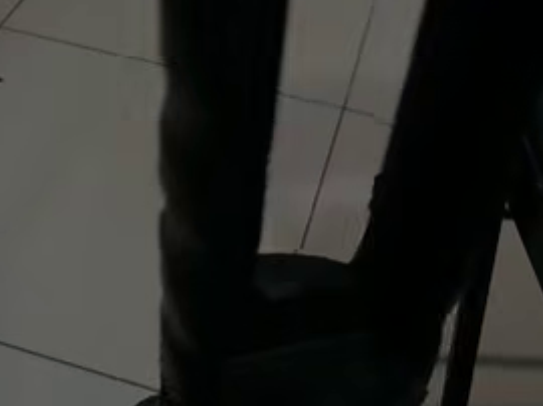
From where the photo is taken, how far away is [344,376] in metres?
0.07

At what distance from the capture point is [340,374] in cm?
6.6

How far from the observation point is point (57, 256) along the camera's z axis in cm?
95.9

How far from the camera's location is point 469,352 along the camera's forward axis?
65.3 centimetres

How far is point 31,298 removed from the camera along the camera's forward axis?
91.2cm

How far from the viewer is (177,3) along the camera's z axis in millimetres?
63

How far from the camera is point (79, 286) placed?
3.059ft

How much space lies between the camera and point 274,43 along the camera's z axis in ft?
0.21

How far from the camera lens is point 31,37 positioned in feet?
4.12
